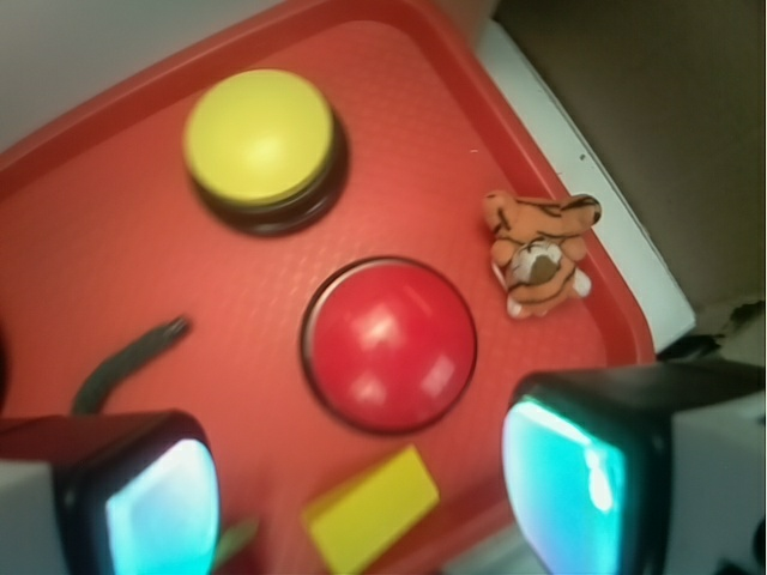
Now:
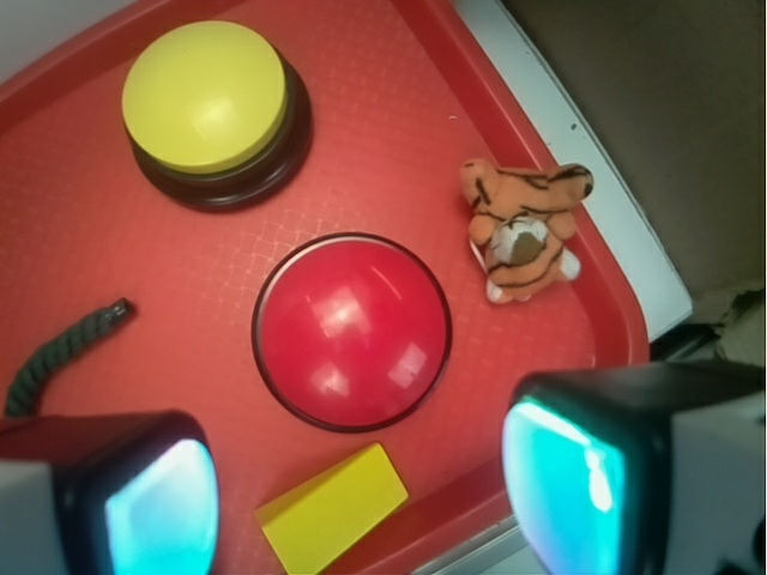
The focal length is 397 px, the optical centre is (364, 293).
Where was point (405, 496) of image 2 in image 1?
[434, 496]
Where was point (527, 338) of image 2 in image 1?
[545, 350]
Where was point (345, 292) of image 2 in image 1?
[382, 309]
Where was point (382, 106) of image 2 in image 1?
[411, 142]
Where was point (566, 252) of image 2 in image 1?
[578, 272]
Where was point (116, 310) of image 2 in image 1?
[175, 326]
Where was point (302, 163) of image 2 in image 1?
[340, 194]
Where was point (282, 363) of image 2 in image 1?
[328, 372]
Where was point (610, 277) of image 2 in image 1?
[619, 294]
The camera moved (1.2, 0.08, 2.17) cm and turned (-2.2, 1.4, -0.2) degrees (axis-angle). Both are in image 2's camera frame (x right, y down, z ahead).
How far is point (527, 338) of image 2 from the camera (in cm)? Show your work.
Match in image 1: (545, 350)
Lens distortion: small
With the camera's turn undone = (545, 350) rotated by (2.2, -1.4, 0.2) degrees = (532, 335)
Disparity in x = 532 - 527 = 5 px, too small to triangulate
Depth ~ 18.5 cm
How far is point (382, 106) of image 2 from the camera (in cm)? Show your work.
Match in image 1: (411, 142)
Lens distortion: small
With the camera's turn undone = (411, 142) rotated by (2.2, -1.4, 0.2) degrees = (402, 125)
Disparity in x = 402 - 382 = 20 px
Pixels from centre = 402 - 364 = 38 px
Depth = (focal length * move right - pixels from centre * move ahead) / disparity = (397 * 1.2 - 38 * 2.17) / 20 = (476.4 - 82.46) / 20 = 393.94 / 20 = 19.7 cm
